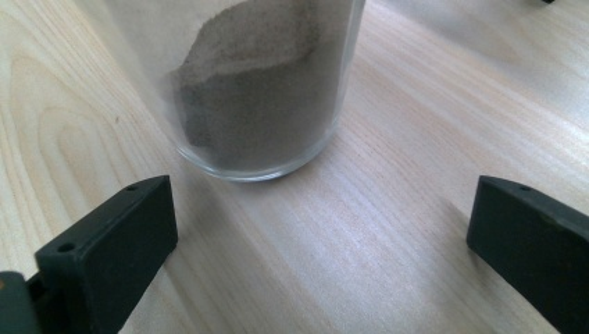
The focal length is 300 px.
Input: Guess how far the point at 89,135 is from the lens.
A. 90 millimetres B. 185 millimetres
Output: A.
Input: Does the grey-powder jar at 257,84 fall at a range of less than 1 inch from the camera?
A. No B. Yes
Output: A.
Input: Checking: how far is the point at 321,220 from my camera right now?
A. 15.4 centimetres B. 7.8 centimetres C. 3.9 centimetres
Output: B.
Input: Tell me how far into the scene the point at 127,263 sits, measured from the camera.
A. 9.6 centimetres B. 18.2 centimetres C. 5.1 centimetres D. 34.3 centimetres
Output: C.
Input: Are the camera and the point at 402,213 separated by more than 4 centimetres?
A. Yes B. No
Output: A.
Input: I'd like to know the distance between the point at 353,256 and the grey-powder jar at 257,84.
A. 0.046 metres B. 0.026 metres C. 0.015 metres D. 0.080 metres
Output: A.
